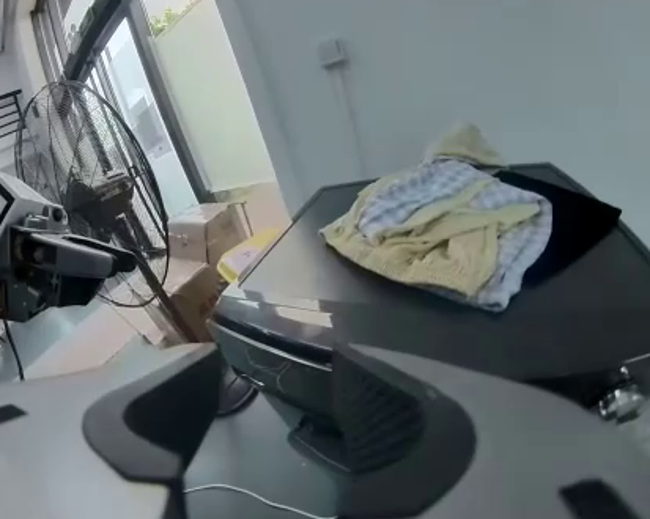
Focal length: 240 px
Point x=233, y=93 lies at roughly 113 cm from the camera.
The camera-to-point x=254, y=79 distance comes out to 73 cm.
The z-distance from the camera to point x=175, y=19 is 86 cm.
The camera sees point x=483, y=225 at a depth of 29 cm.
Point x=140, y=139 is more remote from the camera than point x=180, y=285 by 42 cm.
